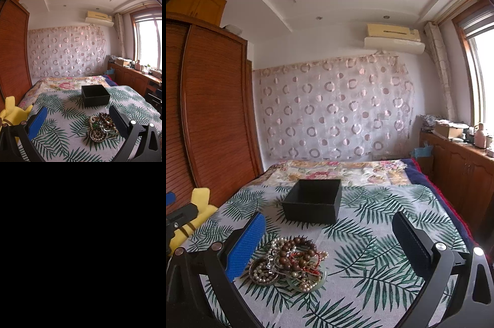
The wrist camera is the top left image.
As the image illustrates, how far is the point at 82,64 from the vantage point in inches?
88.52

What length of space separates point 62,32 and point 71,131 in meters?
2.262

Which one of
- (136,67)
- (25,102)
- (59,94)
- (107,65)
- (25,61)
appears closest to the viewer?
(59,94)

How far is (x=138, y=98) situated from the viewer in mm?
395

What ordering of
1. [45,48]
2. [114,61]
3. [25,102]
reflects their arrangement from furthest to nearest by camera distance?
[114,61] > [45,48] > [25,102]

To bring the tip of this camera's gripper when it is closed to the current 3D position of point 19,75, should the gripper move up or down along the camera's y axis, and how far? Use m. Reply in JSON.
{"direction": "up", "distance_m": 0.125}

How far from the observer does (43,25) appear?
161.5 cm

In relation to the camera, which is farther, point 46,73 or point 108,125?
point 46,73

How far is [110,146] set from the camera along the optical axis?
164 millimetres

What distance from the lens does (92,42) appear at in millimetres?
2054

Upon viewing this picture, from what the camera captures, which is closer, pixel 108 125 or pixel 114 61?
pixel 108 125

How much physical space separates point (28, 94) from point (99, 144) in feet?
3.408

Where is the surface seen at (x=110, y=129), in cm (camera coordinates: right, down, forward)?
(11.0, 17.3, 22.3)

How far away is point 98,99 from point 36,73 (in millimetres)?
2254

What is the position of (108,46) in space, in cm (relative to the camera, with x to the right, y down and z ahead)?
(89.2, -112.0, 218.5)

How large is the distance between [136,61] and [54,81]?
1918 millimetres

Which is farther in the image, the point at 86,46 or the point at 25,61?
the point at 86,46

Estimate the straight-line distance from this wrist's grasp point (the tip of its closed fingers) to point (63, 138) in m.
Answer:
0.178

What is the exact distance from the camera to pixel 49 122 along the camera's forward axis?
26.3cm

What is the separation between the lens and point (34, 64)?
6.375ft

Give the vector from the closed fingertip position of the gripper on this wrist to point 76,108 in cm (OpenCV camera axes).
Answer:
(-1.7, 9.1, 22.0)

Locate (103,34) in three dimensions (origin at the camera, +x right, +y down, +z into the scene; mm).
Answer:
(725, -1452, 2023)

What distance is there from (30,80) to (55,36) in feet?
4.587

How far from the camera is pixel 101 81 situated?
141.3 cm

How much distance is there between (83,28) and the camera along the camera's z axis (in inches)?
73.35

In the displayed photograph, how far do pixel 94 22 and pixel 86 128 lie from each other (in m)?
2.500

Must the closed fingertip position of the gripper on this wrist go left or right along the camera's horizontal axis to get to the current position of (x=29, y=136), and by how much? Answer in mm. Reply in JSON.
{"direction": "left", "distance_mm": 47}
